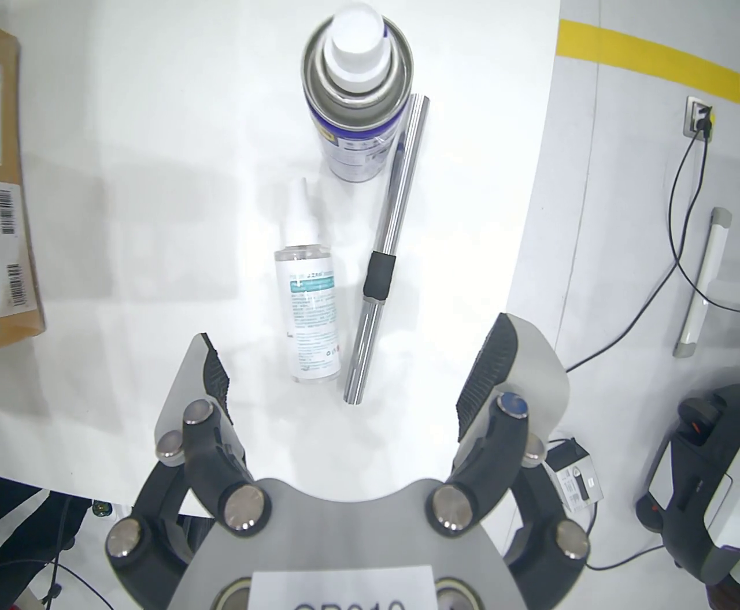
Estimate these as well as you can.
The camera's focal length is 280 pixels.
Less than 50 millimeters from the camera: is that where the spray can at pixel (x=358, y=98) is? No.
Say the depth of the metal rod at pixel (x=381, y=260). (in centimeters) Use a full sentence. The range from the camera to the metal rod at pixel (x=381, y=260) is 20.1 centimeters.
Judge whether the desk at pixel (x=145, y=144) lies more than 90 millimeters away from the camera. Yes.
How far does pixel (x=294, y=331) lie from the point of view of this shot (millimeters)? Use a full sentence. The distance between the lens and pixel (x=294, y=331) is 195 millimeters.
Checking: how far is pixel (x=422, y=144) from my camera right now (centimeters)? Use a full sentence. The distance between the lens and pixel (x=422, y=144) is 19.9 centimeters.
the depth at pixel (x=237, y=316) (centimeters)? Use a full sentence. From the lens, pixel (x=237, y=316) is about 23.0 centimeters away.
